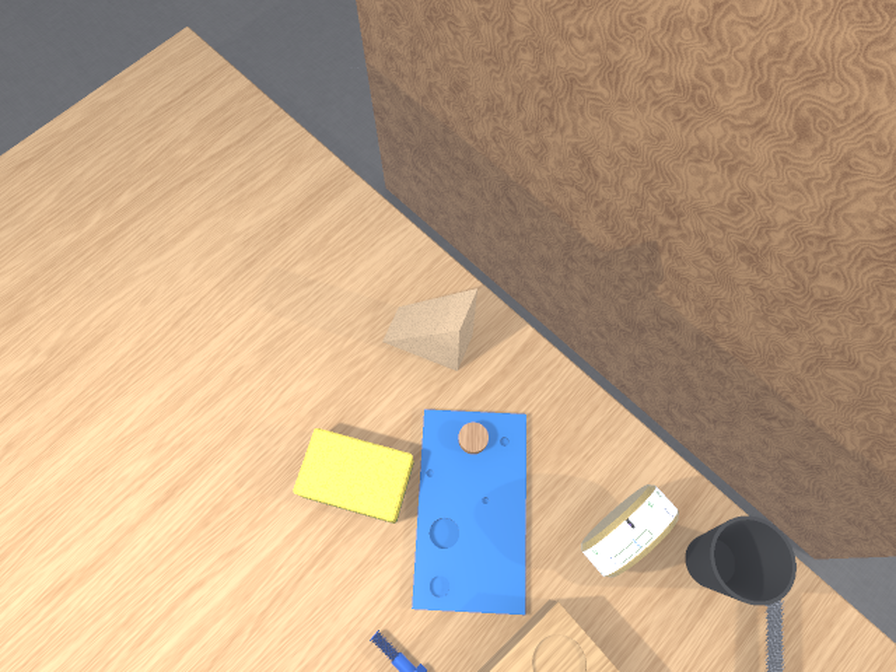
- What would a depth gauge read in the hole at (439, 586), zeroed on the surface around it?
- 0.5 centimeters
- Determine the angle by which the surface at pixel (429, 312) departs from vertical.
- 35 deg
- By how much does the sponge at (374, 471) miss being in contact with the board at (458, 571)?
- 0.7 centimeters
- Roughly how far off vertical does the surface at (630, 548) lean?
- 64 deg
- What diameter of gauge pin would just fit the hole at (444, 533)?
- 2.7 centimeters
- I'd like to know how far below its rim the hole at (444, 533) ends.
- 0.7 centimeters
